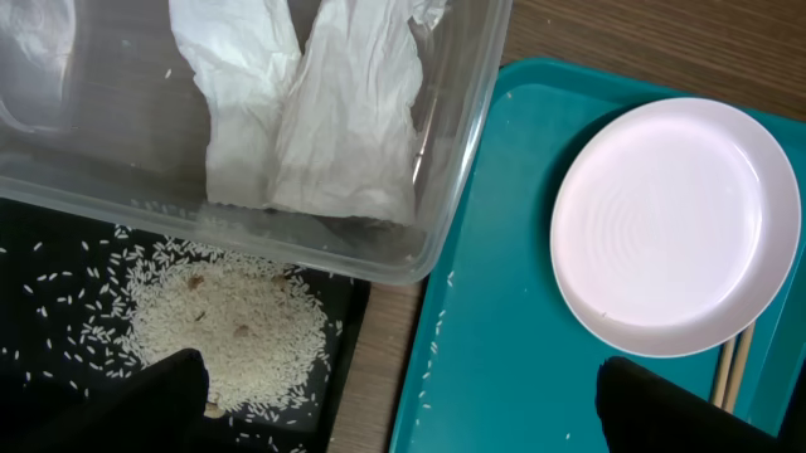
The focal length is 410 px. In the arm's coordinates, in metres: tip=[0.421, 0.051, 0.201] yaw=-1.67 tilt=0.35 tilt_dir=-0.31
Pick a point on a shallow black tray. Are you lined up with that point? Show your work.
Shallow black tray: pixel (32, 225)
Going straight down, the gripper lands at: (385, 273)
Gap right in the picture: about -0.239 m
Gap up in the picture: about 0.011 m
Picture right, in the arm's axes = (cos(yaw), sin(yaw)) = (cos(-1.67), sin(-1.67)) = (-0.099, -0.995)
Picture up, in the arm's axes = (-sin(yaw), cos(yaw)) = (0.995, -0.099)
Move = gap right * picture right + gap up * picture up = -0.239 * (-0.099, -0.995) + 0.011 * (0.995, -0.099) = (0.035, 0.237) m
Target = tip + move = (0.421, 0.051) + (0.035, 0.237) = (0.456, 0.288) m
Length of the move = sqrt(0.035^2 + 0.237^2) = 0.240 m
Lined up (within 0.02 m)? 0.240 >= 0.02, so no
